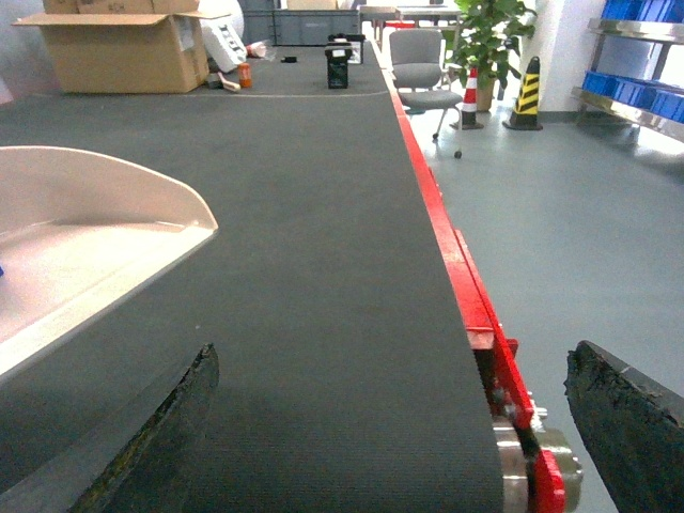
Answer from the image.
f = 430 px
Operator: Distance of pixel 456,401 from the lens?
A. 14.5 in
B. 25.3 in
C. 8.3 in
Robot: A
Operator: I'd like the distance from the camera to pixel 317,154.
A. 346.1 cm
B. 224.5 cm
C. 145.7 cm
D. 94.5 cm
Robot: D
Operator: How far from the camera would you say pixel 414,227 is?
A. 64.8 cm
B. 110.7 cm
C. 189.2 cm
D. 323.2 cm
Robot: A
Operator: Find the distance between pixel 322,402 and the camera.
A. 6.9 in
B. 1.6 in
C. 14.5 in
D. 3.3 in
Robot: C
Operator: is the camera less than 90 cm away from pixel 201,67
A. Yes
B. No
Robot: B
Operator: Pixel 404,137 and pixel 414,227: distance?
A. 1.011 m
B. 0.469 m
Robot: B
